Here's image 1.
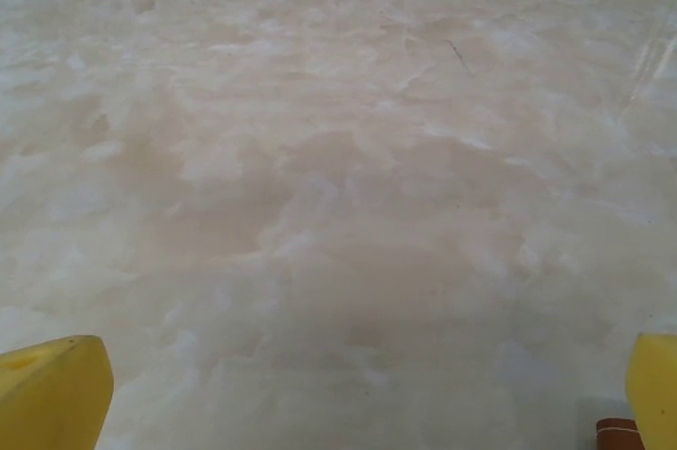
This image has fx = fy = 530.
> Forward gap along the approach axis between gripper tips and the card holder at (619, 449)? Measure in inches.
1.3 in.
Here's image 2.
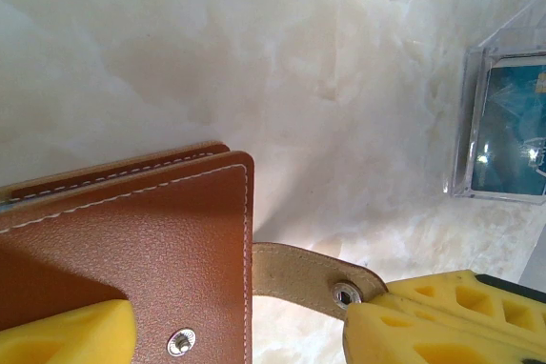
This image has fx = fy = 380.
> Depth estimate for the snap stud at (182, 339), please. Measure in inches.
About 4.2 in.
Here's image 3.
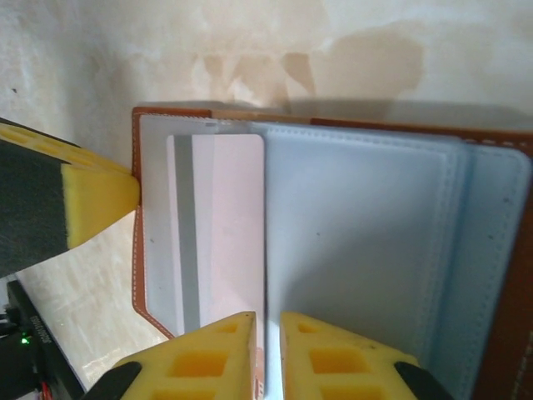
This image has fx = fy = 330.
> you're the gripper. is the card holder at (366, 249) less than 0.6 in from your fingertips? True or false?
False.
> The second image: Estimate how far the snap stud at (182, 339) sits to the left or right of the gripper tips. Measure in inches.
Approximately 0.6 in left.
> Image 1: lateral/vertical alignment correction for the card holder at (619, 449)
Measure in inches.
2.9 in right and 2.8 in down in the gripper's own frame.
